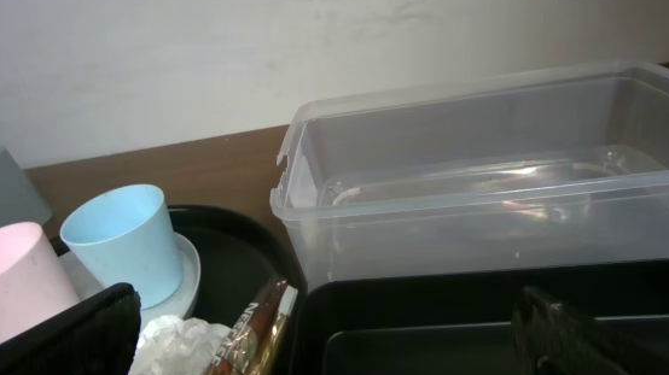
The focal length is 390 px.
(1) Should a rope on the pink cup near x=6, y=287 be pulled leftwards to centre it in the frame?
Solution: no
(2) With pixel x increasing to the right, is the pink cup near x=6, y=287's x-coordinate minus the image centre's x positive or negative?
Solution: negative
